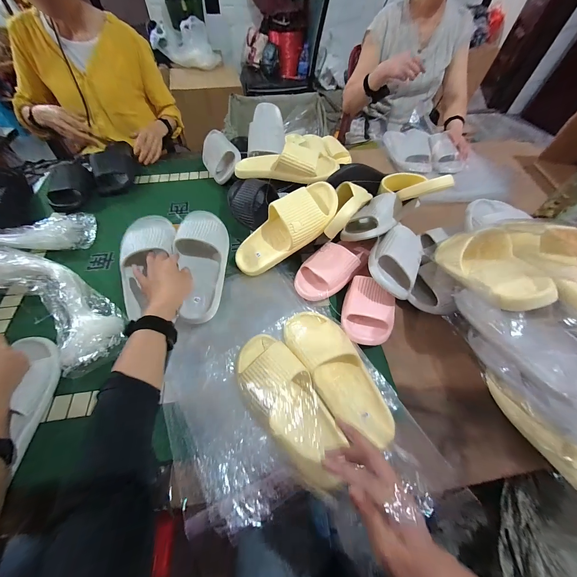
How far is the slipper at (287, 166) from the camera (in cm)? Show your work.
Opposite edges: (240, 160), (338, 169)
Physical size parallel to the image plane ≈ 24.1 cm
Apparent size = √((338 - 240)² + (169 - 160)²) = 98 px
Focal length ≈ 250 px
Distance = focal length × physical size / apparent size = 250 × 24.1 / 98 = 61.5 cm
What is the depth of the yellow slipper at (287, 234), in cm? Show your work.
Opposite edges: (235, 260), (336, 192)
Physical size parallel to the image plane ≈ 26.5 cm
Apparent size = √((336 - 235)² + (260 - 192)²) = 122 px
Distance = focal length × physical size / apparent size = 250 × 26.5 / 122 = 54.3 cm
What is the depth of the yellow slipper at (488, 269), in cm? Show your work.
Opposite edges: (457, 234), (542, 308)
Physical size parallel to the image plane ≈ 19.6 cm
Apparent size = √((542 - 457)² + (308 - 234)²) = 113 px
Distance = focal length × physical size / apparent size = 250 × 19.6 / 113 = 43.4 cm
